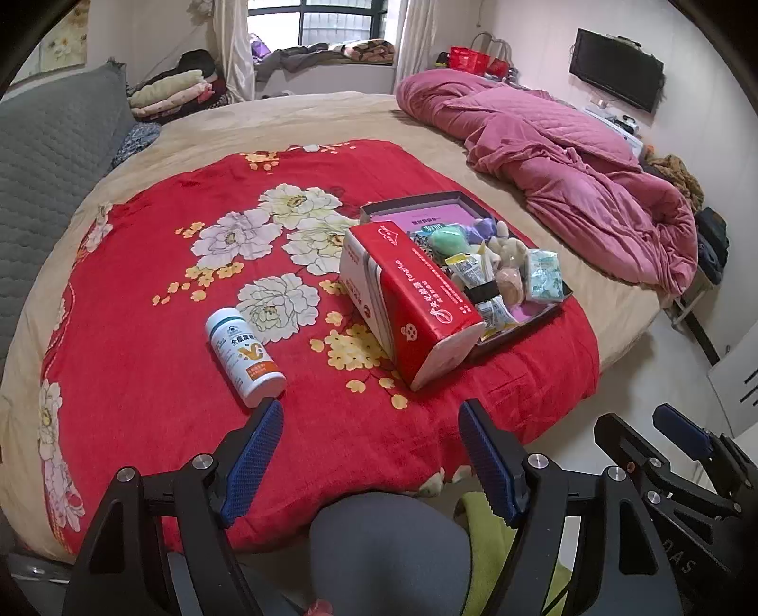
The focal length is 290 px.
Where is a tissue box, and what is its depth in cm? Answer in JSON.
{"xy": [425, 323], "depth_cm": 25.5}
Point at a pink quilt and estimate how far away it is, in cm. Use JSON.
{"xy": [580, 178], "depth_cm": 48.3}
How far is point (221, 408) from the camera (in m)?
0.262
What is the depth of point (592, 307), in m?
0.425
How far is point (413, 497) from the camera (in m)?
0.257
